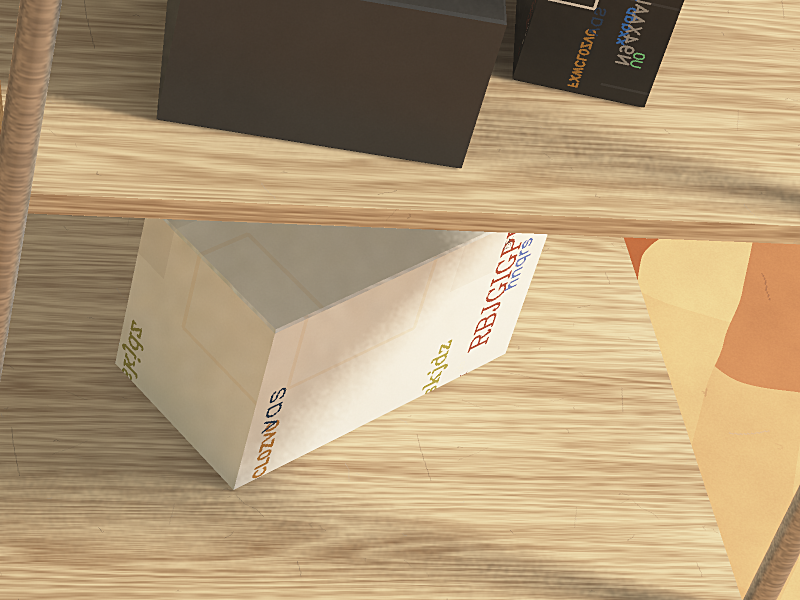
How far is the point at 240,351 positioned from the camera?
0.836m

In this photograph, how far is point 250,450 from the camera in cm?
85.9

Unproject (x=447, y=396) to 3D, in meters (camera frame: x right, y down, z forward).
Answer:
(0.017, 0.035, 0.924)

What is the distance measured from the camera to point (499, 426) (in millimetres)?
919

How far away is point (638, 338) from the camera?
96.7 cm

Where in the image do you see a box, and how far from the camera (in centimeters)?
[309,327], 83.0 centimeters

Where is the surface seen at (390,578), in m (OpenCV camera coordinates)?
(-0.003, 0.093, 0.858)

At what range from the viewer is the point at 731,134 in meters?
0.764

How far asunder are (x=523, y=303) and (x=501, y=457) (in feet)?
0.265

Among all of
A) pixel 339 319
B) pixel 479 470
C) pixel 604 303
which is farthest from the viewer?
pixel 604 303

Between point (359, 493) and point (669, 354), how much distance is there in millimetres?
156

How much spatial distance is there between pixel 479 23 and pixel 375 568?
238 millimetres

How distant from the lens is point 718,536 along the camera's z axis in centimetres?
90.4

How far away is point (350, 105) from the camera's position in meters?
0.708

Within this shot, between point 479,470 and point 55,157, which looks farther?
point 479,470

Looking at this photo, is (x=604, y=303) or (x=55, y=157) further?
(x=604, y=303)

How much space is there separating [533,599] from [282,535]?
8.7 cm

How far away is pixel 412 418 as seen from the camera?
912 mm
